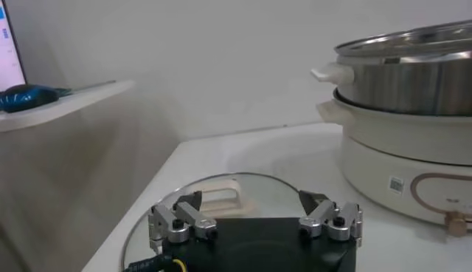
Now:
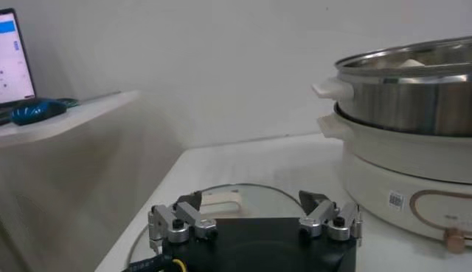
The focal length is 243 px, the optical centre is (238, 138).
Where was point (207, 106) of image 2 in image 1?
[204, 95]
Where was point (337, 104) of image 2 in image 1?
[336, 90]
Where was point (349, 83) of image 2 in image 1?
[349, 66]
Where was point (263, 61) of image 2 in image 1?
[261, 50]
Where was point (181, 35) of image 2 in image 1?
[177, 23]
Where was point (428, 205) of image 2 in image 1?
[429, 188]
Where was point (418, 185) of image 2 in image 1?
[419, 168]
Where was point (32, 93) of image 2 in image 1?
[23, 82]
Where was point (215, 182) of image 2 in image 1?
[212, 172]
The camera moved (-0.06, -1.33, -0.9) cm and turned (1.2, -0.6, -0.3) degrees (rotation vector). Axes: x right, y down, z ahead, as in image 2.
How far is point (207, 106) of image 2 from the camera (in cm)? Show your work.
Same point in image 1: (204, 95)
Lens distortion: small
Corrected for the turn = (204, 95) rotated by (-1.2, 0.6, 0.3) degrees = (207, 100)
Parallax in y = 100 - 106 = -6 px, too small to triangulate
Depth: about 71.5 cm
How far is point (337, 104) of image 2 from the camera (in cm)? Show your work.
Same point in image 1: (336, 90)
Lens distortion: small
Corrected for the turn = (336, 90) rotated by (-1.2, 0.6, 0.3) degrees = (339, 96)
Parallax in y = 96 - 104 = -8 px, too small to triangulate
Depth: about 40.4 cm
